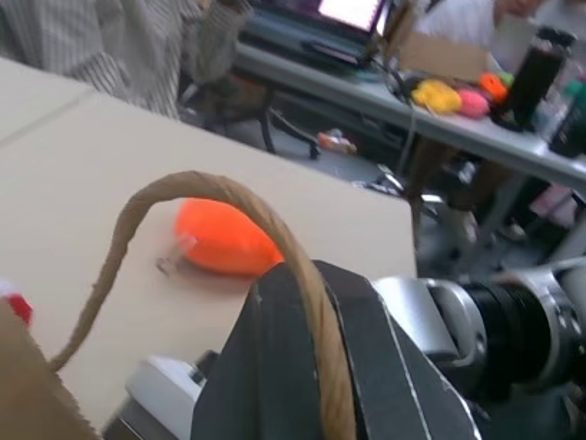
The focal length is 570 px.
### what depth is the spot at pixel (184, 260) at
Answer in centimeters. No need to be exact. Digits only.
44

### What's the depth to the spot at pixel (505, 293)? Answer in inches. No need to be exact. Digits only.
12

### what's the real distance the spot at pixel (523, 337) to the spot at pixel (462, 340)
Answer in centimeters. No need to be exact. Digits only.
4

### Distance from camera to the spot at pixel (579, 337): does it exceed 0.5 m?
Nope

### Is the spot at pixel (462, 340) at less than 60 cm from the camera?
Yep

